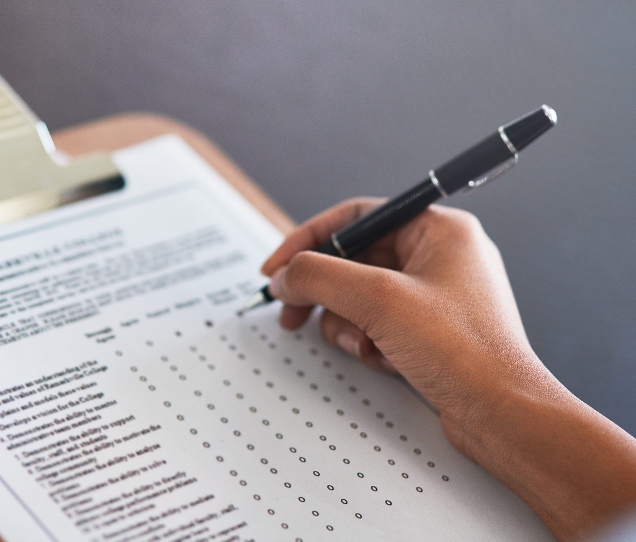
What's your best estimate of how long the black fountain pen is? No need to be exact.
13 cm
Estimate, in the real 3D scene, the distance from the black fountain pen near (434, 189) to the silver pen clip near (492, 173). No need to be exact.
2 cm
